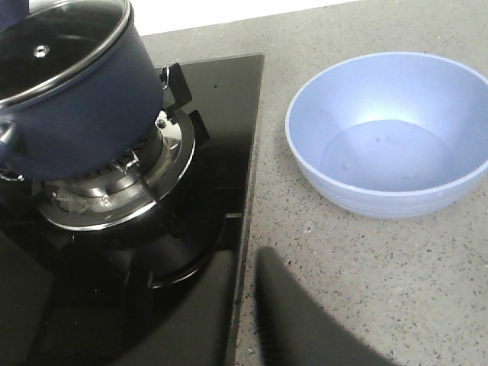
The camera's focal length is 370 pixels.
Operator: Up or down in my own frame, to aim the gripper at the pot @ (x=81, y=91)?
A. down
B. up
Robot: B
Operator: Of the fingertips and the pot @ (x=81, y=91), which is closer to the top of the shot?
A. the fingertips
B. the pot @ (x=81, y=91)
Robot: B
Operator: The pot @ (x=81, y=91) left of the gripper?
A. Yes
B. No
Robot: A
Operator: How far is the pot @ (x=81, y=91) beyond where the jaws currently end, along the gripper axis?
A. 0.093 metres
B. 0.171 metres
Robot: B
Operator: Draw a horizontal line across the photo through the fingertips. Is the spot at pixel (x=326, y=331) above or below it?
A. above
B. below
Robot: B
